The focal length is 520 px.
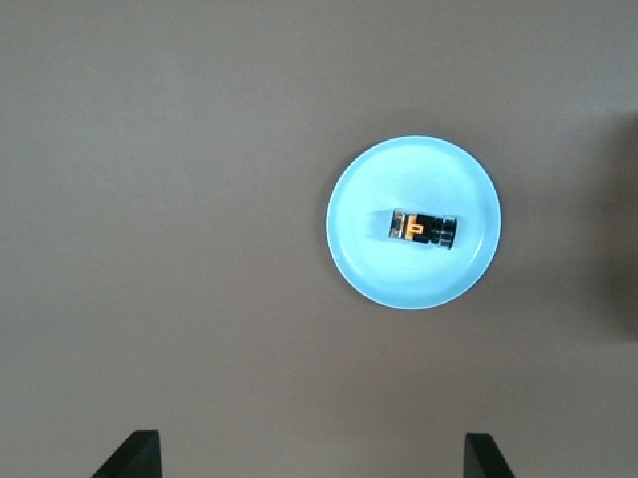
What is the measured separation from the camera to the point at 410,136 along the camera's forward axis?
1.817 feet

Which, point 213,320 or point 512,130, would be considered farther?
point 213,320

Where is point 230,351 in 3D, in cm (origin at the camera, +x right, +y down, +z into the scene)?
(-10.2, 13.1, 59.9)

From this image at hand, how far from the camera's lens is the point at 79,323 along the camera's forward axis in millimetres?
604

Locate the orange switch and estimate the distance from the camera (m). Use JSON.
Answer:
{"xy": [423, 227], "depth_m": 0.525}

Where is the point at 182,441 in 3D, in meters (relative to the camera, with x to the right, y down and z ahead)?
(-0.165, 0.246, 0.618)

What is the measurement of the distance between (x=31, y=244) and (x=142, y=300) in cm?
13.8

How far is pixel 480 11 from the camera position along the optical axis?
0.531m

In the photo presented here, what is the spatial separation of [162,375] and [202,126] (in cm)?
29.0

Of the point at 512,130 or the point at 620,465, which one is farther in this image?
the point at 620,465

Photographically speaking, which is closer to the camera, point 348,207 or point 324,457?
point 348,207

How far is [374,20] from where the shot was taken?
1.768 feet

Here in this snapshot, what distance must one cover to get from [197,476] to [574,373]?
47.1 centimetres

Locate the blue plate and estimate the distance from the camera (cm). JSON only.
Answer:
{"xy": [367, 275], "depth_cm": 57.2}

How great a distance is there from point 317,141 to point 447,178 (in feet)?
0.477

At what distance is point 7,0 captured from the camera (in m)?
0.558

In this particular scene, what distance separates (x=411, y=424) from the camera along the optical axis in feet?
1.963

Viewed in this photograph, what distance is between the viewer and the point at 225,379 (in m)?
0.604

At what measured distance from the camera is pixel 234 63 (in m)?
0.553
